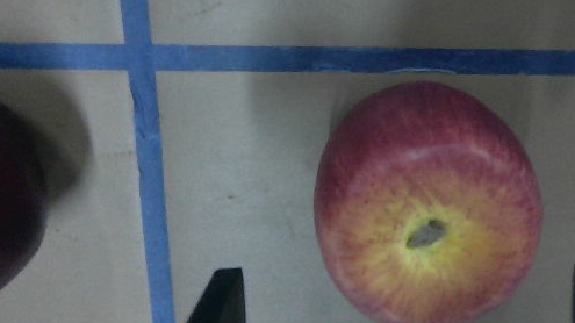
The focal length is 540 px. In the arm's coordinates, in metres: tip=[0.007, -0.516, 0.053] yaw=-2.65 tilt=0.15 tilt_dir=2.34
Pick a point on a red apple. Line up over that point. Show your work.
Red apple: at (428, 213)
Spot straight below the gripper: (405, 277)
Error right in the picture ≈ 0.006 m
Error up in the picture ≈ 0.020 m
Picture right, in the arm's axes = (cos(yaw), sin(yaw)) = (cos(-2.65), sin(-2.65)) = (-0.882, -0.472)
Picture up, in the arm's axes = (-sin(yaw), cos(yaw)) = (0.472, -0.882)
Move = error right · picture right + error up · picture up = 0.006 · (-0.882, -0.472) + 0.020 · (0.472, -0.882) = (0.004, -0.020) m
New position = tip + move = (0.007, -0.516) + (0.004, -0.020) = (0.011, -0.536) m
Length of the move = √(0.004² + (-0.020)²) = 0.02040 m
Lined up to begin with (within 0.02 m)? 0.02040 ≥ 0.02, so no
